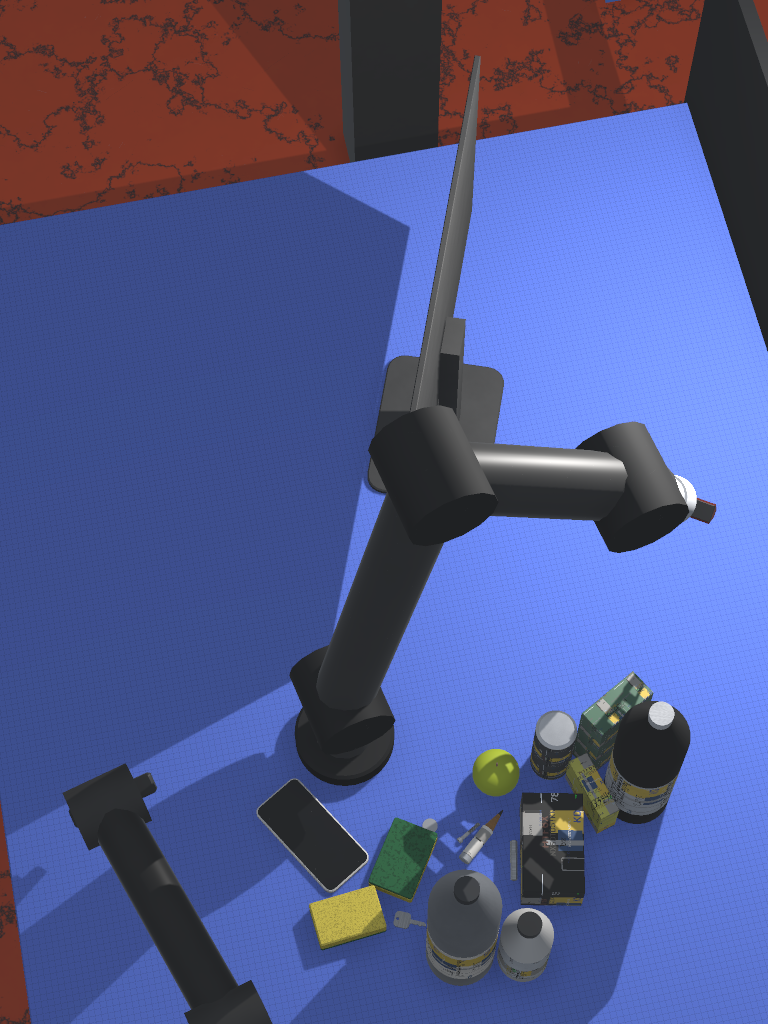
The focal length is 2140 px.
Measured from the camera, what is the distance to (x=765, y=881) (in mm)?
2780

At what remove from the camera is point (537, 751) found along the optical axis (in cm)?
276.4

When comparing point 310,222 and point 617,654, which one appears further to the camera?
point 310,222

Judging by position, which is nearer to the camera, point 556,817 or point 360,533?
point 556,817

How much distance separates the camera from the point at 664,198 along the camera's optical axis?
10.557 feet

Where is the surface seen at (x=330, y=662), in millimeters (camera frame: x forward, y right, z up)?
(2595, -65, -182)

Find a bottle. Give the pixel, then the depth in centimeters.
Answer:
(646,760), 259.6 centimeters

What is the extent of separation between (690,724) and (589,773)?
7.26 inches

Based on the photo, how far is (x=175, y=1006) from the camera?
271.7cm

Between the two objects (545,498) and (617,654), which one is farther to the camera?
(617,654)

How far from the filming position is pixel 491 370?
10.124 ft

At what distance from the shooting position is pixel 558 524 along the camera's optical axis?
2.994m

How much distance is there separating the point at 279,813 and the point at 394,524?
68.1cm

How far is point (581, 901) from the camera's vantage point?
2746 mm

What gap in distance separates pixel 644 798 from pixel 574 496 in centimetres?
57.5

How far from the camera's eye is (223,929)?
2758 millimetres

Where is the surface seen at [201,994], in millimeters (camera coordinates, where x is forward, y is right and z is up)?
(2289, -195, -515)

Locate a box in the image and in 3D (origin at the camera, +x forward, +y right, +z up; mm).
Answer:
(608,719), at (2701, 283, -261)

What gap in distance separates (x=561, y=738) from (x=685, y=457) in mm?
522
